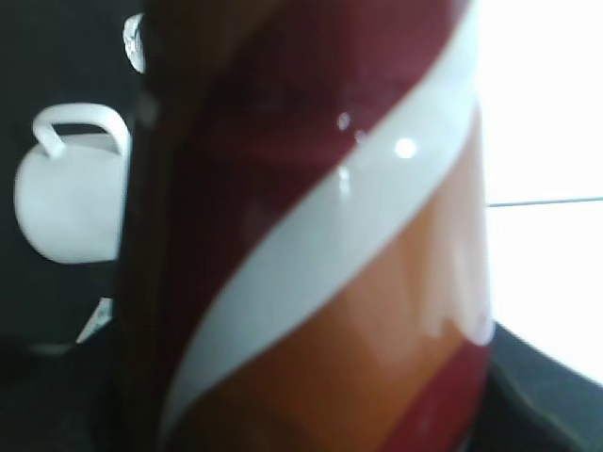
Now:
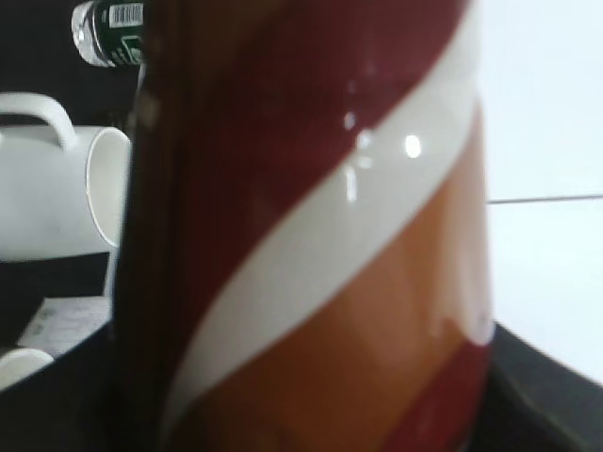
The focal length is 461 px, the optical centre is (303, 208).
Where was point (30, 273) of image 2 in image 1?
[88, 274]
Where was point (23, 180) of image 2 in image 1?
[83, 186]
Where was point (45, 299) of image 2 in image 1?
[102, 300]
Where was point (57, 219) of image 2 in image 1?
[114, 223]
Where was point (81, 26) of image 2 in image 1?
[133, 38]
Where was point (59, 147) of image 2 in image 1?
[117, 154]
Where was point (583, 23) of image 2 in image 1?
out of view
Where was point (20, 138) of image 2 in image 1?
[80, 146]
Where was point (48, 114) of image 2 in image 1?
[106, 123]
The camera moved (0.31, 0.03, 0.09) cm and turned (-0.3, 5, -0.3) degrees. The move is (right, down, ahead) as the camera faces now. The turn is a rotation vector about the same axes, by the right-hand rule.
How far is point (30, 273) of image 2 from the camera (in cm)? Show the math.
In image 1: (88, 274)
Lens distortion: small
With the camera's turn undone = (88, 274) rotated by (0.3, -5, 0.3) degrees = (37, 273)
Parallax in x = 37 - 30 = 7 px, too small to triangulate
Estimated depth ≈ 28.9 cm
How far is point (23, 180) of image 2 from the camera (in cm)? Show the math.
In image 1: (83, 186)
Lens distortion: small
With the camera's turn undone = (83, 186) rotated by (0.3, -5, 0.3) degrees = (31, 181)
Parallax in x = 31 - 23 = 8 px, too small to triangulate
Estimated depth ≈ 22.8 cm
